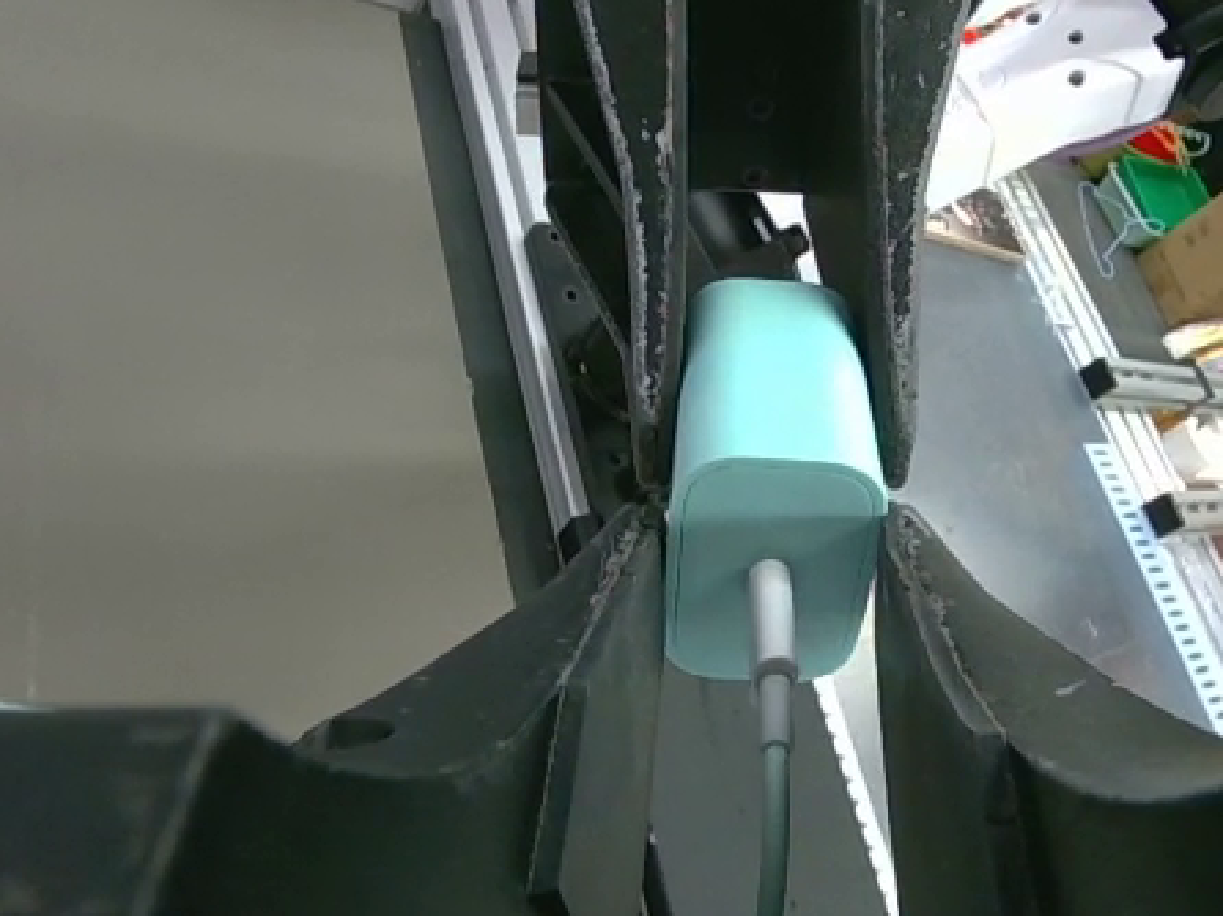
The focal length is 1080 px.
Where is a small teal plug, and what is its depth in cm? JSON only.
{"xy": [780, 478], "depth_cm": 13.0}
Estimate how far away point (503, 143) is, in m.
0.624
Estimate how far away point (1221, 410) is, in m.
1.006
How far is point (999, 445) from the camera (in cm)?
77.5
